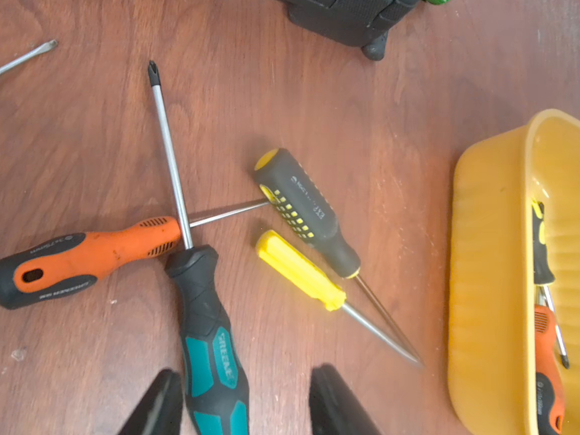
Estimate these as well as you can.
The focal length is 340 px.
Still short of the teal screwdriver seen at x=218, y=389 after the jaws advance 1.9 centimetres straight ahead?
Yep.
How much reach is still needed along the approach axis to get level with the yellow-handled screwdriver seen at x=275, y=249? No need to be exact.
10 centimetres.
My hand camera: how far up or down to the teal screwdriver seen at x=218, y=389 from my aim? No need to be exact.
Down 7 centimetres.
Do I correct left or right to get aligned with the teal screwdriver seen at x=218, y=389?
Left.
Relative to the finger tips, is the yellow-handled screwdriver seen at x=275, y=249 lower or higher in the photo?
Higher.
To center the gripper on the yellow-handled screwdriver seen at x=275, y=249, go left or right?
Right.
